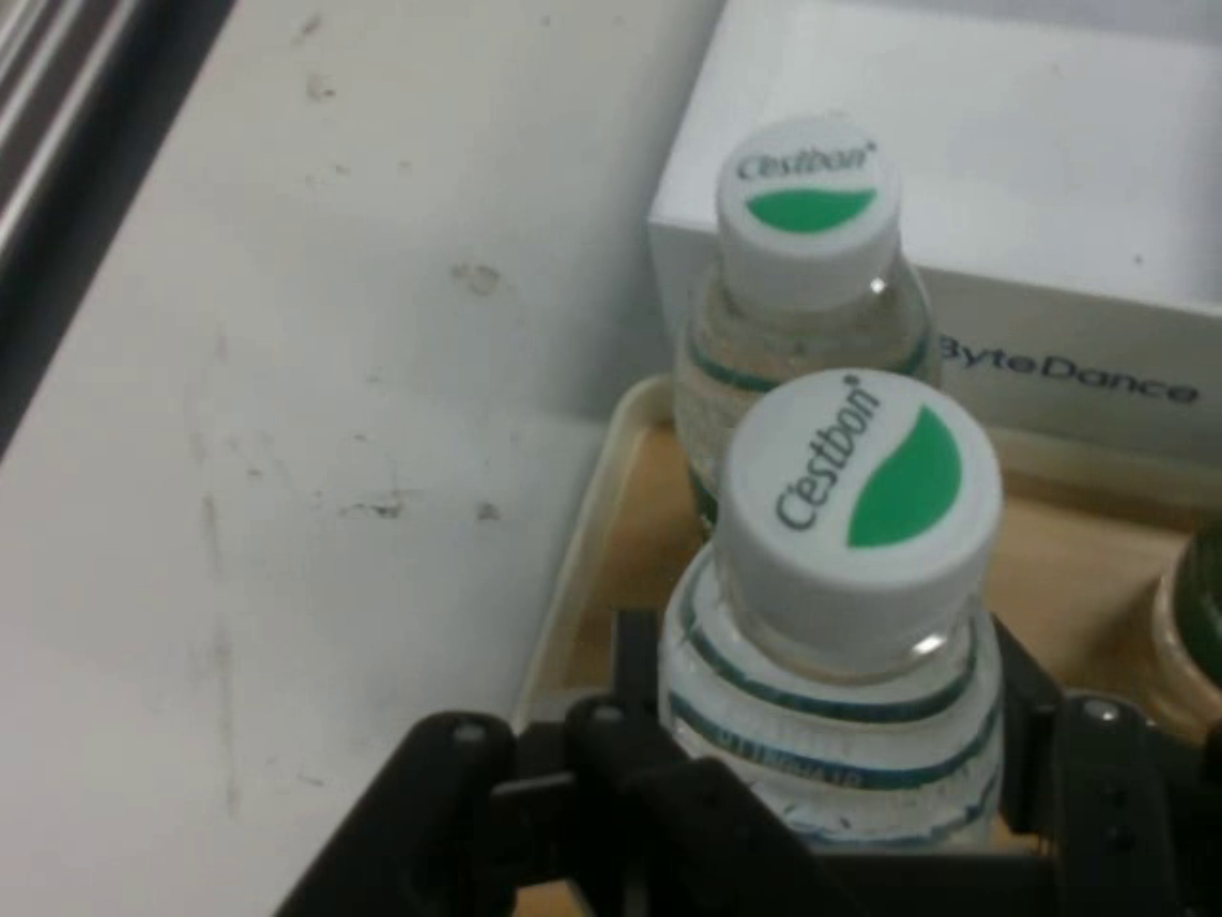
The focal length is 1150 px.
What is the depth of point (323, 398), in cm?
41.7
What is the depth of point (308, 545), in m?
0.39
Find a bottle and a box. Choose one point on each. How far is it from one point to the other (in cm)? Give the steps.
Bottle: pixel (812, 287), depth ≈ 19.8 cm
Box: pixel (1051, 134), depth ≈ 41.6 cm
Offset in the image plane ≈ 15.0 cm
Depth offset = 41.6 - 19.8 = 21.8 cm
Total distance = sqrt(offset in the image plane^2 + depth offset^2) = sqrt(15.0^2 + 21.8^2) = 26.5 cm
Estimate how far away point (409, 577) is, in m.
0.38
